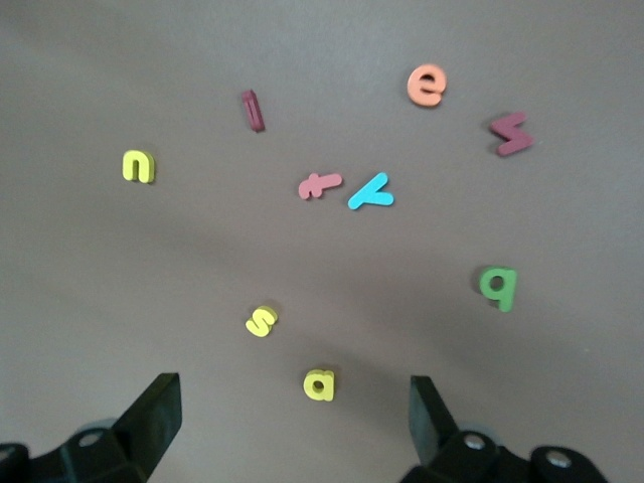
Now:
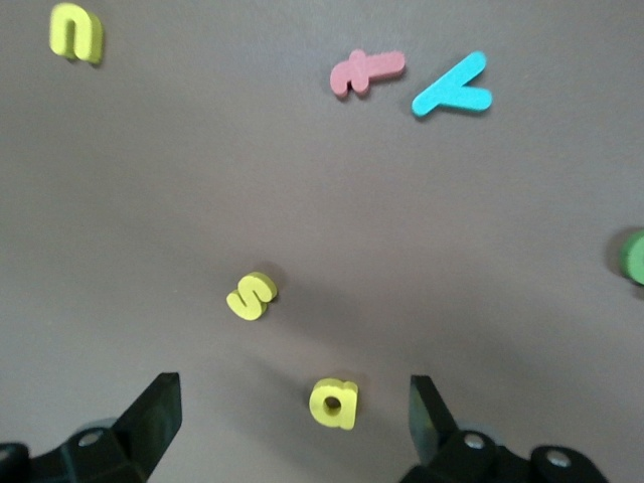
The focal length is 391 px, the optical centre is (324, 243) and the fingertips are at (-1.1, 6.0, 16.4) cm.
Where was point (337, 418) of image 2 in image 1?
[322, 394]
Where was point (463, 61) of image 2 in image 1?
[375, 178]
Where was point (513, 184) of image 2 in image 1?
[411, 244]
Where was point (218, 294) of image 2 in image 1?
[240, 321]
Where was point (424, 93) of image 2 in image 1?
[354, 196]
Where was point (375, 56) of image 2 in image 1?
[324, 177]
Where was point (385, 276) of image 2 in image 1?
[344, 302]
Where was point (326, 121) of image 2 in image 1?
[298, 212]
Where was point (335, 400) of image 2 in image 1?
[319, 382]
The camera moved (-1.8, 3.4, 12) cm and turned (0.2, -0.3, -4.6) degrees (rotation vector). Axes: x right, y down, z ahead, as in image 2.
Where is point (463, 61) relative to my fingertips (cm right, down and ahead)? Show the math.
Match in image 1: (375, 178)
Lens distortion: small
Corrected for the turn = (375, 178) rotated by (-0.2, 0.3, 4.6) degrees = (382, 184)
Parallax in y = 184 - 61 = 123 px
Pixels from centre = 184 - 243 = -59 px
Depth = (focal length · move down - pixels from centre · move ahead) / parallax = (391 · 3.4 - (-59) · 12) / 123 = (1329.4 - (-708)) / 123 = 2037.4 / 123 = 16.6 cm
Right of the camera = (x - centre x) · depth / focal length = (463 - 324) · 16.6 / 391 = 5.9 cm
Down from the camera = (y - centre y) · depth / focal length = (61 - 243) · 16.6 / 391 = -7.7 cm
Offset = (right, down, depth) - fingertips = (5.9, -7.7, 16.6) - (-1.1, 6.0, 16.4) = (7.0, -13.7, 0.2) cm
If I closed now, would that point be between the fingertips? no
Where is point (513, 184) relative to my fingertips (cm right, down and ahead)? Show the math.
Match in image 1: (411, 244)
Lens distortion: small
Corrected for the turn = (411, 244) rotated by (-0.2, 0.3, 4.6) degrees = (413, 252)
Parallax in x = 413 - 513 = -100 px
Pixels from centre = 413 - 324 = 89 px
Depth = (focal length · move right - pixels from centre · move ahead) / parallax = (391 · (-1.8) - 89 · 12) / (-100) = (-703.8 - 1068) / (-100) = -1771.8 / (-100) = 17.7 cm
Right of the camera = (x - centre x) · depth / focal length = (513 - 324) · 17.7 / 391 = 8.6 cm
Down from the camera = (y - centre y) · depth / focal length = (184 - 243) · 17.7 / 391 = -2.7 cm
Offset = (right, down, depth) - fingertips = (8.6, -2.7, 17.7) - (-1.1, 6.0, 16.4) = (9.7, -8.7, 1.3) cm
If I closed now, would that point be between the fingertips? no
